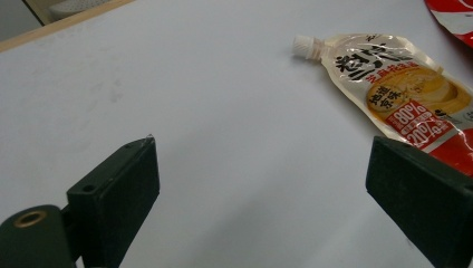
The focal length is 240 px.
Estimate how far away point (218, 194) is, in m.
0.159
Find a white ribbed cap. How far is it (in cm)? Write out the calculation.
Position in the image: (306, 45)
Edge pixels: (294, 45), (320, 49)
Apparent size = sqrt((320 - 294)**2 + (49 - 45)**2) = 26 px
True size ~ 2.4 cm
Depth = focal length * true size / apparent size = 240 * 2.4 / 26 = 22.2 cm
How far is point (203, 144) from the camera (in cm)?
18.5
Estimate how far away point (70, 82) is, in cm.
24.9
